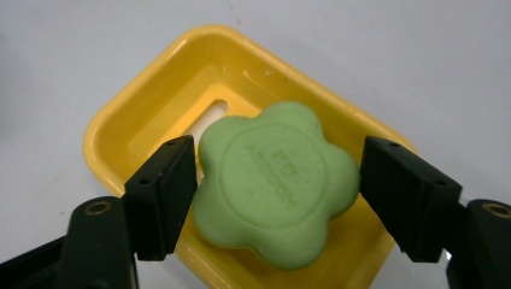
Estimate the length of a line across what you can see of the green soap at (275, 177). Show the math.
Physical size ≈ 5.9 cm
Endpoints: (250, 249), (301, 103)
Size in the image = sqrt((301 - 250)^2 + (249 - 103)^2) = 155 px
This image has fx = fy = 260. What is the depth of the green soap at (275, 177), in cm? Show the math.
Distance from the camera = focal length * physical size / size in the image = 260 * 5.9 / 155 = 9.9 cm
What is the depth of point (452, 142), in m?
0.142
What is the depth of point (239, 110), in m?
0.144
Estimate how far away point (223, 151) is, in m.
0.098
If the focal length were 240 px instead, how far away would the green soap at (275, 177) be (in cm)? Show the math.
Distance from the camera = focal length * physical size / size in the image = 240 * 5.9 / 155 = 9.1 cm
